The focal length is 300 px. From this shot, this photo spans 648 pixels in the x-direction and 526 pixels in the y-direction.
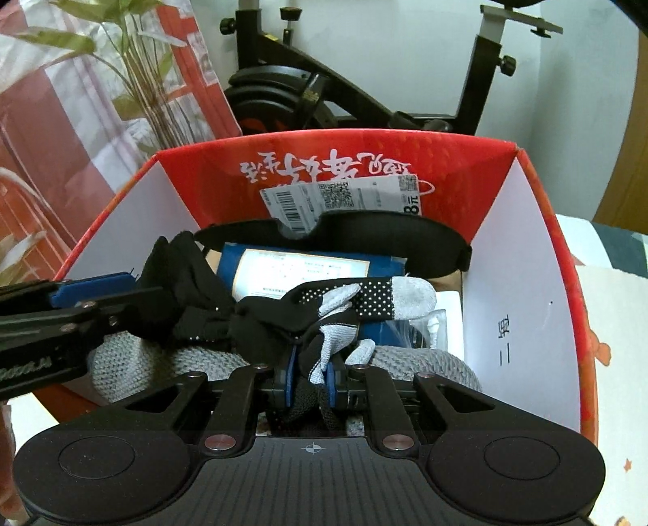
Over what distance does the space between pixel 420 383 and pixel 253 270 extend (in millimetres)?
150

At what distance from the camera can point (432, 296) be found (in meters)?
0.17

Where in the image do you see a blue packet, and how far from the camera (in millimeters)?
(300, 271), 196 millimeters

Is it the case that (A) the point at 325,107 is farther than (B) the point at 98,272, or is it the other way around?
(A) the point at 325,107

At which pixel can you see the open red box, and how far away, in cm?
[405, 162], 19.1 cm

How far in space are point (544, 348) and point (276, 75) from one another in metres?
0.81

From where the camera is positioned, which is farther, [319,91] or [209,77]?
[319,91]

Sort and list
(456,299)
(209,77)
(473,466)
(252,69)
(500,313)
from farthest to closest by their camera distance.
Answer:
(252,69) → (209,77) → (456,299) → (500,313) → (473,466)

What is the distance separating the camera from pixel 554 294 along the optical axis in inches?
4.06

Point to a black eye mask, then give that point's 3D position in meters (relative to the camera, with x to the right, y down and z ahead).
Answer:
(363,238), at (0.035, -0.029, 0.193)

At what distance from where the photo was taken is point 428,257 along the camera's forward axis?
7.50 inches

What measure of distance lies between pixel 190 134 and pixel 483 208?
0.60 metres

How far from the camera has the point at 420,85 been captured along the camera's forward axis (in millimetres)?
787

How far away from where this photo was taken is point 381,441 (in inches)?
2.23

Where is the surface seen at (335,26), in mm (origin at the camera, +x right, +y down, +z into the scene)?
(82, -820, 703)

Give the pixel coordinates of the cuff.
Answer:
(182,278)

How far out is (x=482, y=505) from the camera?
34 millimetres

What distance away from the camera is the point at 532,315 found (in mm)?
118

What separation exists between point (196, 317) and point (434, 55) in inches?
39.58

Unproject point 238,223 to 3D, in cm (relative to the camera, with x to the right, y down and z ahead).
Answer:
(-5.3, -4.4, 21.8)

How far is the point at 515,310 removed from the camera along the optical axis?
13.6 cm
